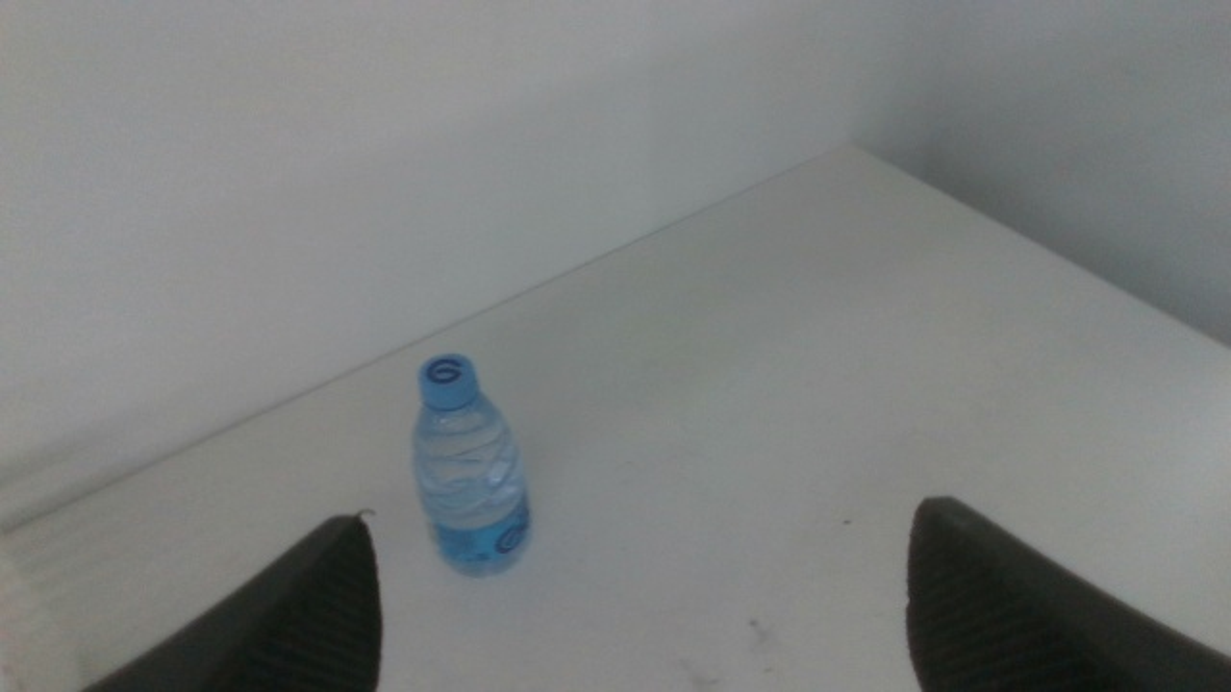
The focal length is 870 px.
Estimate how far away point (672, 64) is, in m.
0.720
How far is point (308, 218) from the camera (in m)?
0.606
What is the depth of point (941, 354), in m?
0.694
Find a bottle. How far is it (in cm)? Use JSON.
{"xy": [468, 458], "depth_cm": 49.4}
